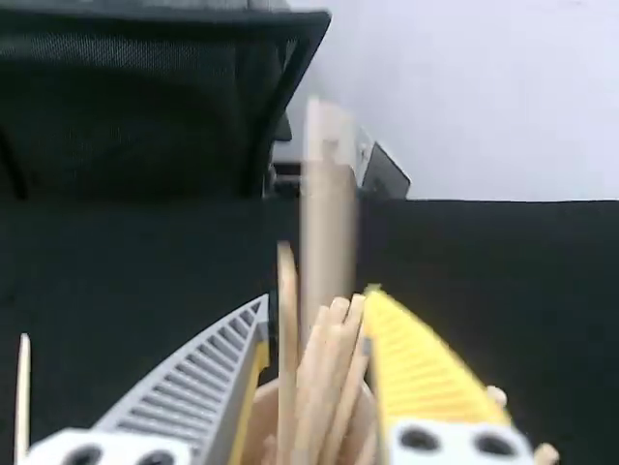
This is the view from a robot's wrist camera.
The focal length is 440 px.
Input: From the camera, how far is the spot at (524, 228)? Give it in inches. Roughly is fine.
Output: 22 in
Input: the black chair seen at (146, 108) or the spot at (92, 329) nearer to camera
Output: the spot at (92, 329)
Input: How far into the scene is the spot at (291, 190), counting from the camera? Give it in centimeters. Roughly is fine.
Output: 177 cm
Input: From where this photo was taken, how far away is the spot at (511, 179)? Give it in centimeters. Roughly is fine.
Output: 94 cm
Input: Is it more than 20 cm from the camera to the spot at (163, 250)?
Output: yes
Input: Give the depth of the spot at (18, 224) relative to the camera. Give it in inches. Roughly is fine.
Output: 17 in
